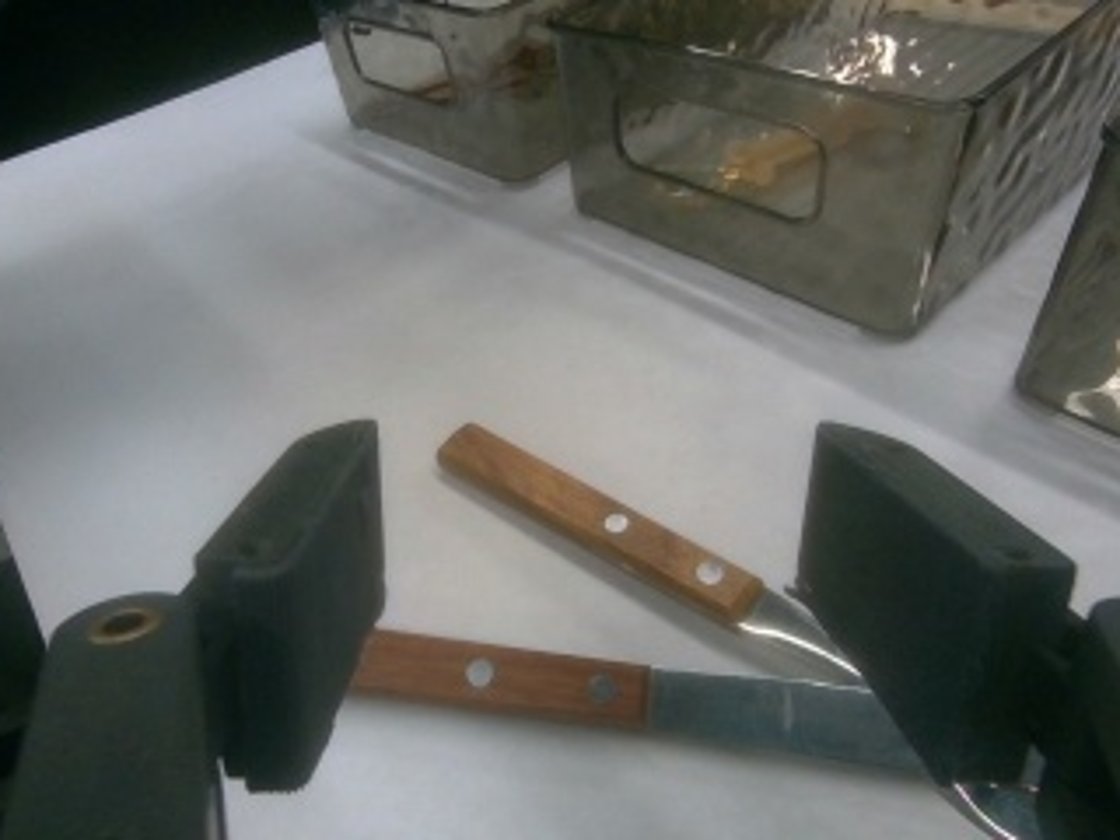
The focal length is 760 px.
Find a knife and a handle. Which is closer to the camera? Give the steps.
Knife: pixel (743, 712), depth ~ 15.6 cm
Handle: pixel (701, 579), depth ~ 17.7 cm
Comparison: 15.6 < 17.7
Closer: knife
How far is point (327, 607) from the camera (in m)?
0.076
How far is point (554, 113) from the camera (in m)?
0.333
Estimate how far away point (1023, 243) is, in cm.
26.4
